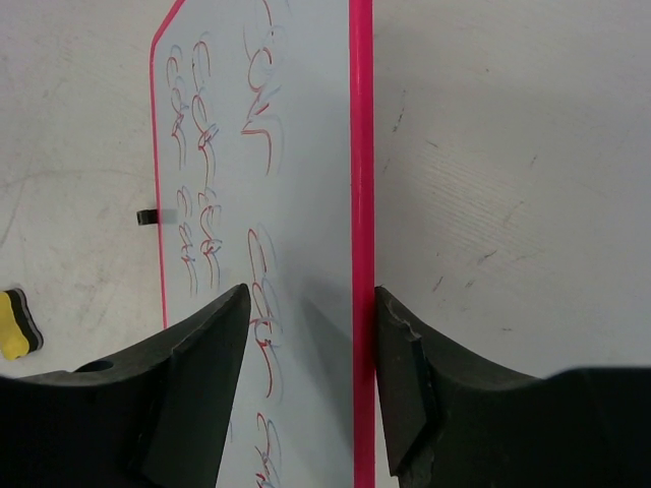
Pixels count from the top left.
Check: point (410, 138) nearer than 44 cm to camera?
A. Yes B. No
A. Yes
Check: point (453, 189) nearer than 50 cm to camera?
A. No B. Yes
B. Yes
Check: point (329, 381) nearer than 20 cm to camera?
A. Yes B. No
A. Yes
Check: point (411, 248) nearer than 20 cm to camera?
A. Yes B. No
B. No
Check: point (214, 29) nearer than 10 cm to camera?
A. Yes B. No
B. No
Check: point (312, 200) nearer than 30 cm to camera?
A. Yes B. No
A. Yes
